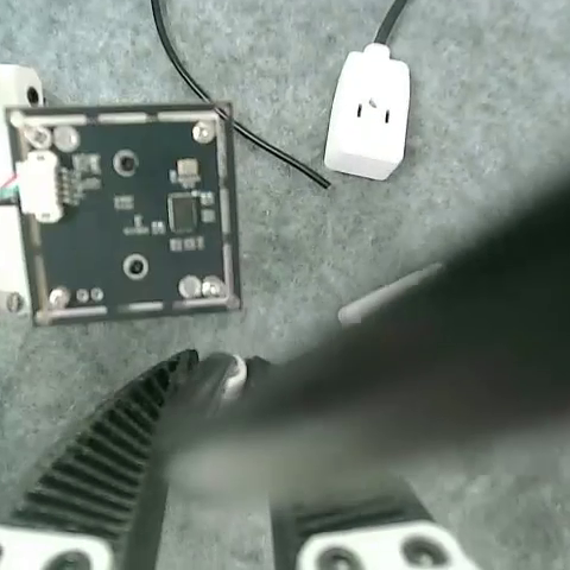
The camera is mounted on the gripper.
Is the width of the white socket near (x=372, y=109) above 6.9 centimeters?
nope
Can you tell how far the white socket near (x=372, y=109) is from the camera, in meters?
0.228 meters
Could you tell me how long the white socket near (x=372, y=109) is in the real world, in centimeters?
6.2 centimeters
